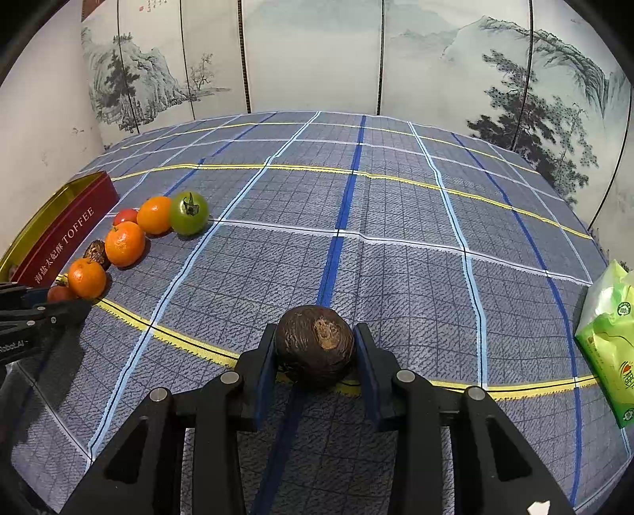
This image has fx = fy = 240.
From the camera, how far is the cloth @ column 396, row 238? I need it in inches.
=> 7.0
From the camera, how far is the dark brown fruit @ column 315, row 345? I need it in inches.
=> 3.8
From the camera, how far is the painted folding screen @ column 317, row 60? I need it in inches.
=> 23.6
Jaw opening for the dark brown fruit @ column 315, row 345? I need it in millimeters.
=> 34
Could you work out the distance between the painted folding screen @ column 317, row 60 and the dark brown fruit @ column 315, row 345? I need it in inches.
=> 35.3
